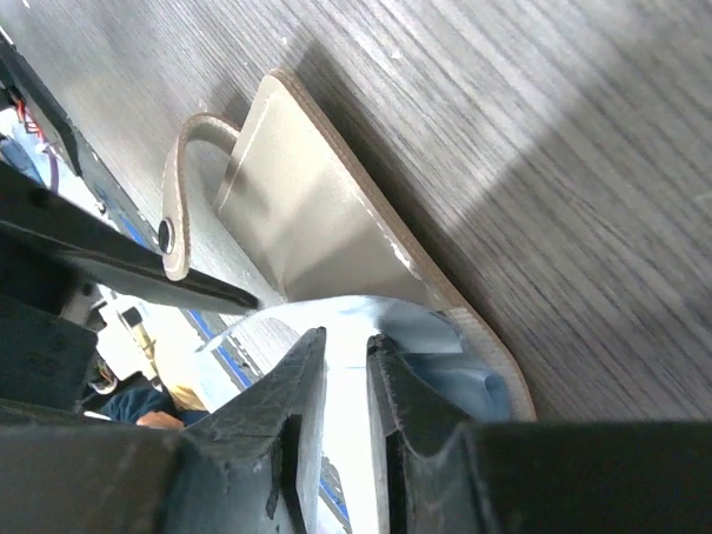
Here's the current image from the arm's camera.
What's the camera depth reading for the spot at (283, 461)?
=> Maybe 67 mm.
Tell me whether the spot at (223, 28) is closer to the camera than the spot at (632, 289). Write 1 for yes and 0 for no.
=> 0
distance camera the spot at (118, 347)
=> The depth is 1007 mm.
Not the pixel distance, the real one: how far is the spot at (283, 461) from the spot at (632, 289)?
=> Estimated: 54 mm.
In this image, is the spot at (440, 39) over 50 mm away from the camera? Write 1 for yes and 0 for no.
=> 1
